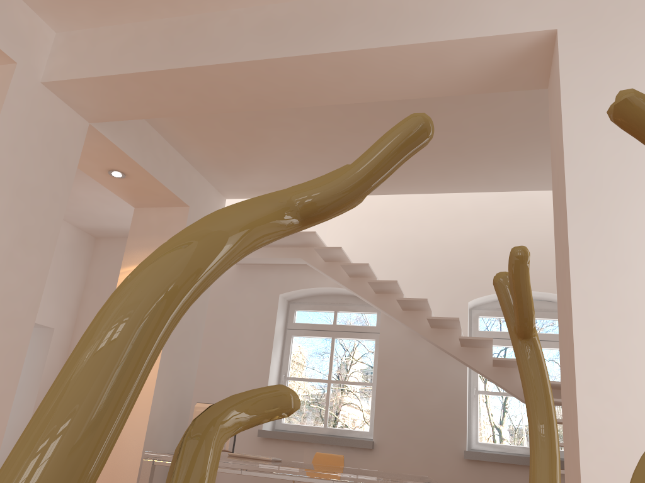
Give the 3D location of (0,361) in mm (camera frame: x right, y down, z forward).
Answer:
(-1941, 727, 3366)

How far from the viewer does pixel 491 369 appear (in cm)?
539

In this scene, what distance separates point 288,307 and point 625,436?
5442mm

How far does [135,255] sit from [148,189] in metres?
0.72

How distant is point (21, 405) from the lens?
7.06 meters

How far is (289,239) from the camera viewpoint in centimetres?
620

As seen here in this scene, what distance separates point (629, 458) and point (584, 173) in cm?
118

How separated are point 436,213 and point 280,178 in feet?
7.20

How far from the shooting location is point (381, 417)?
616cm

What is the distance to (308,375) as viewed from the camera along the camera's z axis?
8704 millimetres

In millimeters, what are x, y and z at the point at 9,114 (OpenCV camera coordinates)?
(-1925, -784, 3432)

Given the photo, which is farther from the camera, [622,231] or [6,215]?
[6,215]

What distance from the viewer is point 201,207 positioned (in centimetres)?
571

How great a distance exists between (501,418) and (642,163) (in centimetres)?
612

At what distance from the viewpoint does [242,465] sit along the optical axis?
13.8 feet

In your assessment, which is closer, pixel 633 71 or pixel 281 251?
pixel 633 71

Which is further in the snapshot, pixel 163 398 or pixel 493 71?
pixel 163 398

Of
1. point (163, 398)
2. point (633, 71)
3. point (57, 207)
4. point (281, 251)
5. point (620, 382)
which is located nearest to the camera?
point (620, 382)

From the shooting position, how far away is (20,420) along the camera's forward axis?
6991 mm

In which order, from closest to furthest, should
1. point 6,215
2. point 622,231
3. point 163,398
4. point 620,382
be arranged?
point 620,382 → point 622,231 → point 6,215 → point 163,398

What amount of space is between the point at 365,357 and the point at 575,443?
643 centimetres

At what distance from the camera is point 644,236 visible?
91.2 inches

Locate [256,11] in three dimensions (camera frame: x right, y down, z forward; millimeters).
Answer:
(-396, -1386, 3364)
